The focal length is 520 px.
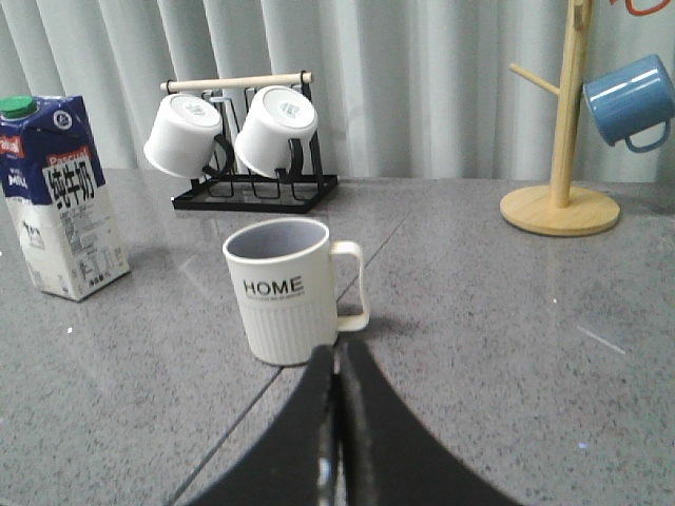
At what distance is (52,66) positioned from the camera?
1.04 meters

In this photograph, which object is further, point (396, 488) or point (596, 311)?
point (596, 311)

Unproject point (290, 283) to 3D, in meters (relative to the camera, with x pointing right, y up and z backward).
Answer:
(-0.032, -0.030, -0.375)

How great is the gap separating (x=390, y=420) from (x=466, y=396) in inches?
11.86

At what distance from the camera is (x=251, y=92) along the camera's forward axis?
74.3 cm

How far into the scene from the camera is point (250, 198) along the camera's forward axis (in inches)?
30.66

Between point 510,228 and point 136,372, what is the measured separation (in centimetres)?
41.7

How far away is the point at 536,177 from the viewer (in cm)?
73.0

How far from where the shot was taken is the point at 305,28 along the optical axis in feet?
2.53

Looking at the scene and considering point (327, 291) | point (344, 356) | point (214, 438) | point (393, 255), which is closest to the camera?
point (344, 356)

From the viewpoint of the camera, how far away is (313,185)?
0.81m

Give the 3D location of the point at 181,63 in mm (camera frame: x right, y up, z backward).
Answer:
(-253, 294, -868)

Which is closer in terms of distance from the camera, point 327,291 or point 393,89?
point 327,291

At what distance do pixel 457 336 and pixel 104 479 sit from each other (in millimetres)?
270

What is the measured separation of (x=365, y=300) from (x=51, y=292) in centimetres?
35.7

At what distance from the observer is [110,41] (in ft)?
3.13

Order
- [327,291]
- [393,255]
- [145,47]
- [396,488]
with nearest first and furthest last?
[396,488] < [327,291] < [393,255] < [145,47]

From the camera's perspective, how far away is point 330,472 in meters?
0.07

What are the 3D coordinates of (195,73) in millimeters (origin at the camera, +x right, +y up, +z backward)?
(-235, 284, -884)

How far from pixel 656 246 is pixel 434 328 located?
0.26 m

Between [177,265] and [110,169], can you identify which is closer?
[177,265]

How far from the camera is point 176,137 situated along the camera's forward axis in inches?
27.48

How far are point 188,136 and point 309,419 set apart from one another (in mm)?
665
